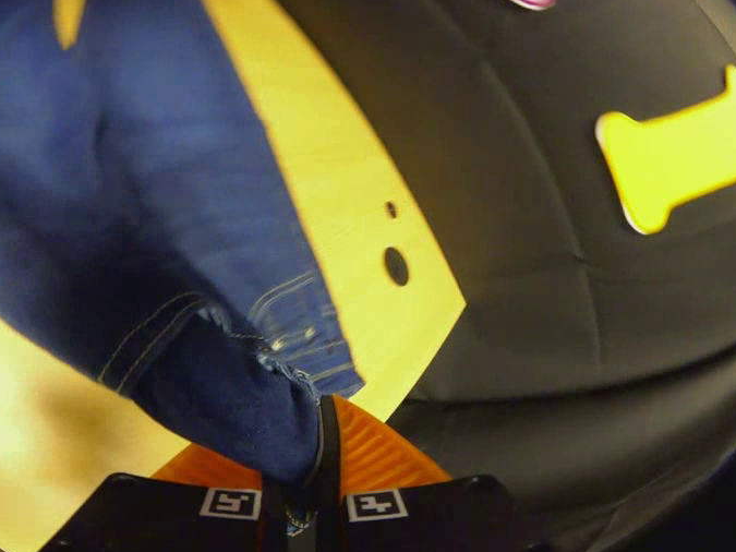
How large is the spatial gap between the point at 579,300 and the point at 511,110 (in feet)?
0.974

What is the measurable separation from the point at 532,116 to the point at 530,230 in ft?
0.537

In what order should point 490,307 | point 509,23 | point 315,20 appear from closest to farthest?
point 509,23 → point 315,20 → point 490,307

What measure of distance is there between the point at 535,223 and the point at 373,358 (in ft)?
0.905

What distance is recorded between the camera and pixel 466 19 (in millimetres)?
282

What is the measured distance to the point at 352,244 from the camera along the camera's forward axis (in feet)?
1.352

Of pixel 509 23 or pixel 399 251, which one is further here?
pixel 399 251

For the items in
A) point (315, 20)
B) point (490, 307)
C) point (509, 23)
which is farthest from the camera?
point (490, 307)

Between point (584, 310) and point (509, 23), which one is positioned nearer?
point (509, 23)

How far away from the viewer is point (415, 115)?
1.348 feet

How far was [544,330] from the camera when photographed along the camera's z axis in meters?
0.495

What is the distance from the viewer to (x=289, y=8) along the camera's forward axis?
1.245 feet

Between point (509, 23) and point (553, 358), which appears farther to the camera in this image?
point (553, 358)

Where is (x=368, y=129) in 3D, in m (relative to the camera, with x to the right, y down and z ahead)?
(0.008, -0.247, 0.481)

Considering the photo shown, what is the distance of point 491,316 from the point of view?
54.7 cm

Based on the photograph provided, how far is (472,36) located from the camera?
29.6 cm

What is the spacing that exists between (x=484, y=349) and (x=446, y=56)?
1.722 feet

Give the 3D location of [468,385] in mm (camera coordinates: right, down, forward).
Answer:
(220, 263, 692)

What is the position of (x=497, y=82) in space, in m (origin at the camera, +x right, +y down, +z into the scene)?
(0.161, -0.238, 0.322)

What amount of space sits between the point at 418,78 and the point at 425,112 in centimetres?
5.3

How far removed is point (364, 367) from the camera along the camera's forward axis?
38.7 cm

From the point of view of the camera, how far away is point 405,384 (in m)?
0.437

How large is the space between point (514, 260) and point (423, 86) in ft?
0.937
